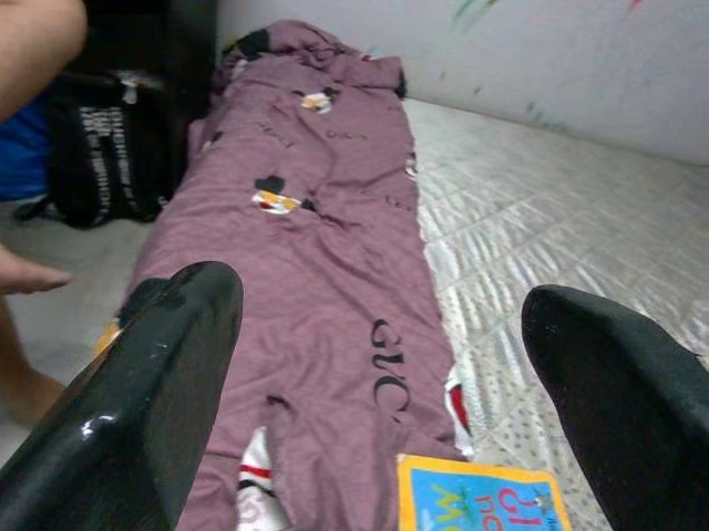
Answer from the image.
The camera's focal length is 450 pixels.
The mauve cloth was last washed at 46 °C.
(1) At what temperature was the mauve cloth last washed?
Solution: The mauve cloth was last washed at 46 °C.
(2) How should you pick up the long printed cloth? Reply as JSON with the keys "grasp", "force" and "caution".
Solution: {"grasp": "pinch a raised fold of the fabric between both fingers", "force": "gentle but firm enough that the fabric does not slip", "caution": "lift slowly and keep clear of the person on the left"}
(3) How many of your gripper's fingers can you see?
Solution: Two fingers
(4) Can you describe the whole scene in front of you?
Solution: A long mauve cloth with printed letters and cartoon-like patches is stretched out over a pale quilted surface, next to a light wall with a few coloured marks. A black bag with white writing sits at the left near something blue, and part of a person's bare limbs can be seen there. A colourful card or booklet with an orange border lies at the bottom of the view.
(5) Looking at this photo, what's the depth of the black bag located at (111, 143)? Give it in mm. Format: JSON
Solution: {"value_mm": 1063}
